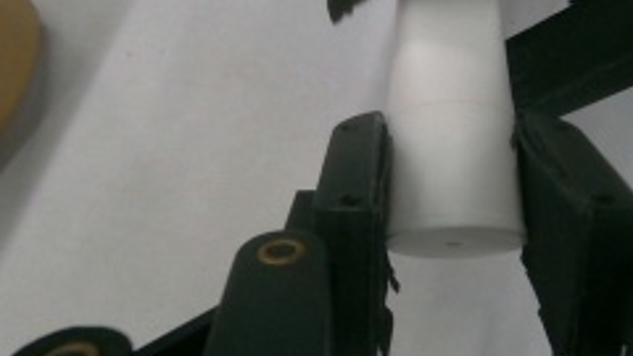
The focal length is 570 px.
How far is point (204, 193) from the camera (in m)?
0.16
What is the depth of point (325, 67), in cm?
16.8
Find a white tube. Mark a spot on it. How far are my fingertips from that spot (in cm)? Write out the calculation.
Where the fingertips would meet: pixel (439, 164), depth ≈ 11.4 cm
White tube: pixel (449, 106), depth ≈ 8.4 cm
Forward = object depth − fingertip depth = 8.4 − 11.4 = -3.0 cm
Right of the fingertips ≈ -0.1 cm
Down from the fingertips ≈ -1.0 cm
Straight-line distance = √(forward² + right² + down²) = √((-3.0)² + (-0.1)² + (-1.0)²) = 3.2 cm
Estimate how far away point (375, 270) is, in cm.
7.0
